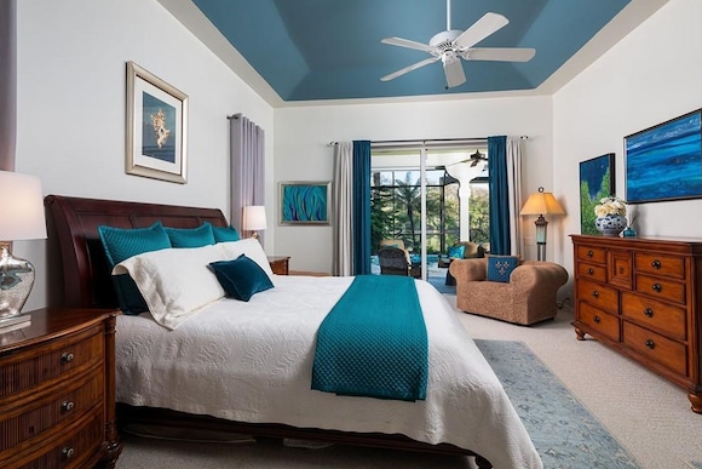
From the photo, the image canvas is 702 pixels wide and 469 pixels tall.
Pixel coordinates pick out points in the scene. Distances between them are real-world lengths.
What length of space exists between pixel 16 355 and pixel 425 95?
4.84 m

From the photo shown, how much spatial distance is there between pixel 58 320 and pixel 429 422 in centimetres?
165

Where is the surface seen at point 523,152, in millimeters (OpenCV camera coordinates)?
(2443, -1171, 4906)

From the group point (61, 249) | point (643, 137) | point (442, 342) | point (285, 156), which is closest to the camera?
point (442, 342)

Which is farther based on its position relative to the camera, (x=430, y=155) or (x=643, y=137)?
(x=430, y=155)

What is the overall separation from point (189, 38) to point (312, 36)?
49.1 inches

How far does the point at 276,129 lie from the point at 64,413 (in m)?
4.61

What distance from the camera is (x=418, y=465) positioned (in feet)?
5.30

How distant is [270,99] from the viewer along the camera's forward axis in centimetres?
487

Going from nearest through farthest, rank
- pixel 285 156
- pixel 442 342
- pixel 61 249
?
pixel 442 342 → pixel 61 249 → pixel 285 156

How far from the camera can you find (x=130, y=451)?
66.7 inches

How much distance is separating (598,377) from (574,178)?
2706 millimetres

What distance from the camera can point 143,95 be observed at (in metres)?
2.53

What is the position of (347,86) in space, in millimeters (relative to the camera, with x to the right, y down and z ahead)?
(-46, -2016, 4637)

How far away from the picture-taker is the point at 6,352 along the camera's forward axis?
1.12m

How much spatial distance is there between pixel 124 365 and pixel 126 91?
187 centimetres

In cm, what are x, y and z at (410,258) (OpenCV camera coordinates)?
(92, 37, 531)

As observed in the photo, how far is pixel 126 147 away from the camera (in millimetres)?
2402

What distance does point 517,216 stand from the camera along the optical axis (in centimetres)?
482

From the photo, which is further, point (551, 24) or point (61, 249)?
point (551, 24)

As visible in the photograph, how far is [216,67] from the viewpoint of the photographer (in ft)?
11.7

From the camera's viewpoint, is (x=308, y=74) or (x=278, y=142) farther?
(x=278, y=142)

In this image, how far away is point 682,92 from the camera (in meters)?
2.75
